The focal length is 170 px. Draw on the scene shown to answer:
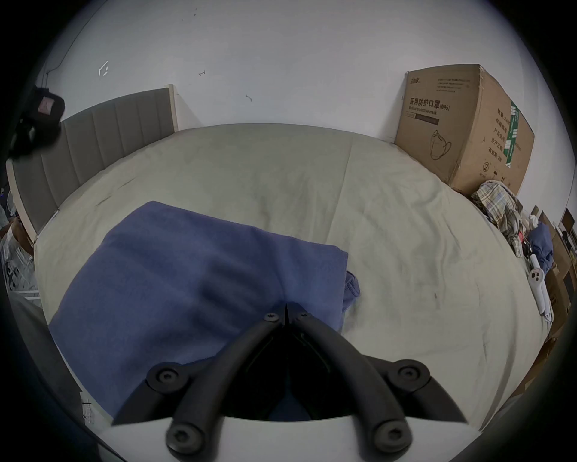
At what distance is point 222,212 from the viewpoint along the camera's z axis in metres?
0.21

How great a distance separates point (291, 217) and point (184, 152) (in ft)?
1.48

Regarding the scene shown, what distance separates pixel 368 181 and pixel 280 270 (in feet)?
0.90

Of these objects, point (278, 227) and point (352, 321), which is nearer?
point (352, 321)

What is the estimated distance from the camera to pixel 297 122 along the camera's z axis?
0.89m

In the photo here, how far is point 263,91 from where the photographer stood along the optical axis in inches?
30.91

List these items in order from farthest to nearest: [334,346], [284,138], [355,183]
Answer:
[284,138] > [355,183] > [334,346]

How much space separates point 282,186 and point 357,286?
0.628 ft

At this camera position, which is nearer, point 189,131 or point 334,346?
point 334,346

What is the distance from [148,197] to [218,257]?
0.23 m

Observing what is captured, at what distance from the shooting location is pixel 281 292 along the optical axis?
126 mm

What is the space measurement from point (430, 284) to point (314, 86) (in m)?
1.06

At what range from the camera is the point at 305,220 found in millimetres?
206

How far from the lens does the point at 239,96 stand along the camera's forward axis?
814 millimetres

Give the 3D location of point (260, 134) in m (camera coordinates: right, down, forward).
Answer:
(-0.107, -0.372, 0.585)

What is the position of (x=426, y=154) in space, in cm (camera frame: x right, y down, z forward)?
(60.3, -33.7, 53.7)

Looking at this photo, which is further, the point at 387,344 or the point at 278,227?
the point at 278,227

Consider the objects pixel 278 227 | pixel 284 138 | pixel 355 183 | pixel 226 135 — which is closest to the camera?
pixel 278 227

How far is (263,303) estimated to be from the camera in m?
0.12

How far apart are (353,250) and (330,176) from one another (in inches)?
7.28

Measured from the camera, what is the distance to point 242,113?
889 millimetres

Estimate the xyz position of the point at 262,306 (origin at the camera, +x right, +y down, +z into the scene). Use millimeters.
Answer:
(-19, 56, 119)

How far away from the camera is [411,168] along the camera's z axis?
44.8cm
